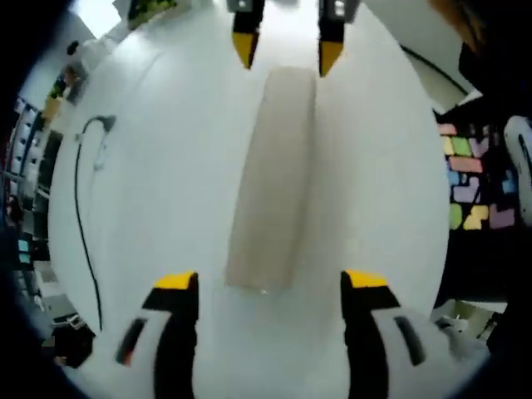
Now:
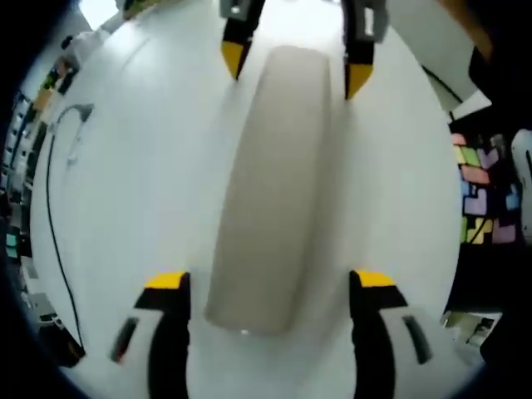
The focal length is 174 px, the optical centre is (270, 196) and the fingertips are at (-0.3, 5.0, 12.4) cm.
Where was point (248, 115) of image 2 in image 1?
[255, 121]
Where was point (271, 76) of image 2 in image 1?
[271, 92]
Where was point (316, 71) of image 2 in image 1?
[306, 87]
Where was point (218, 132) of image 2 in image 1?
[231, 137]
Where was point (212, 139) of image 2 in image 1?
[226, 143]
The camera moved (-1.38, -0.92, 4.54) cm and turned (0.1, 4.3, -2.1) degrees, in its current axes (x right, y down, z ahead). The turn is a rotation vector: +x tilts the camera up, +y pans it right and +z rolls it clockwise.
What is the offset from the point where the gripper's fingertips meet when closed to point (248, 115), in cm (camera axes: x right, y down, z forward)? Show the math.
Same point in image 1: (255, 121)
Lens distortion: too large to triangulate
Estimated depth ≈ 13.2 cm
Right of the camera ≈ -1.9 cm
Down from the camera ≈ -6.8 cm
Offset = (right, down, depth) − fingertips = (-1.9, -6.8, 13.2) − (-0.3, 5.0, 12.4) = (-1.6, -11.8, 0.8) cm
Between the fingers? no
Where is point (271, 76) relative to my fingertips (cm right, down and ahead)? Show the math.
Same point in image 1: (271, 92)
Lens distortion: too large to triangulate
Estimated depth ≈ 13.8 cm
Right of the camera ≈ 0.1 cm
Down from the camera ≈ -11.6 cm
Offset = (right, down, depth) − fingertips = (0.1, -11.6, 13.8) − (-0.3, 5.0, 12.4) = (0.4, -16.6, 1.4) cm
Between the fingers? no
